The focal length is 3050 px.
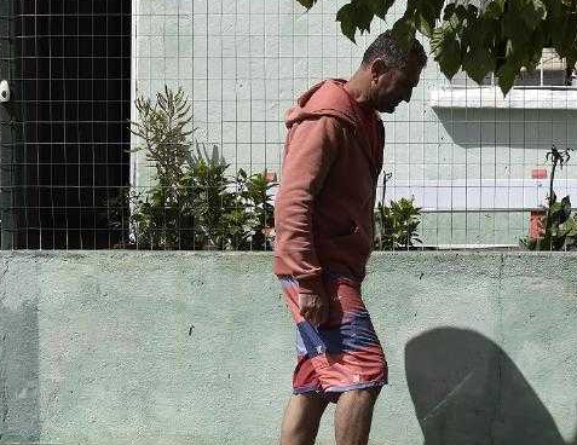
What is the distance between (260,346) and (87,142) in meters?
1.59

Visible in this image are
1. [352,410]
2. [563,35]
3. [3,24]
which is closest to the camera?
[563,35]

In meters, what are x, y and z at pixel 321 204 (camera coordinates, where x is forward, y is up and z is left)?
(13.77, 0.08, -0.15)

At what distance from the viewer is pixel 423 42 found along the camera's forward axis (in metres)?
17.1

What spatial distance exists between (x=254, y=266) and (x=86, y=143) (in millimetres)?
1284

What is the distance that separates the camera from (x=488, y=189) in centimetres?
1654

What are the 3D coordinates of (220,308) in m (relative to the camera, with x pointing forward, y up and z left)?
(15.67, -0.44, 0.35)

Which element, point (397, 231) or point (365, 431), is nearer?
point (365, 431)

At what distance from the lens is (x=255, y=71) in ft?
55.9

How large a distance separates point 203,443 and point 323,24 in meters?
3.45

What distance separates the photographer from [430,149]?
54.9 ft

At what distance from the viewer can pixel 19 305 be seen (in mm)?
15957

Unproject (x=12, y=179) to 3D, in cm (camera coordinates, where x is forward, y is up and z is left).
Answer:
(1623, 23, 147)

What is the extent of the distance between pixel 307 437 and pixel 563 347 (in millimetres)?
1885

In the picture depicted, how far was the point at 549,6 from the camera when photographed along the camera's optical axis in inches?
409

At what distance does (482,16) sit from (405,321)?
16.5 ft

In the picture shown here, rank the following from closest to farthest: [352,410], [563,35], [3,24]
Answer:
1. [563,35]
2. [352,410]
3. [3,24]

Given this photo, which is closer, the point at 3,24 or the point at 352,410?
the point at 352,410

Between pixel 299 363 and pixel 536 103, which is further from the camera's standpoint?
pixel 536 103

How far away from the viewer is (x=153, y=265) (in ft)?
51.6

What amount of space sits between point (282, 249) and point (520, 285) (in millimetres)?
2126

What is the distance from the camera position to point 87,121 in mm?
16436

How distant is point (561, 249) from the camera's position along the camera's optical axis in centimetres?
1628
